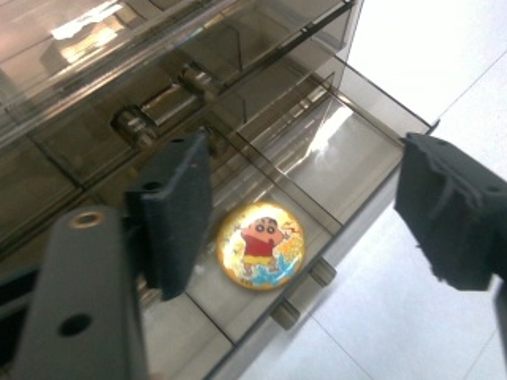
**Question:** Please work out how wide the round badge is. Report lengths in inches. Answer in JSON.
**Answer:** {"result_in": 1.7}

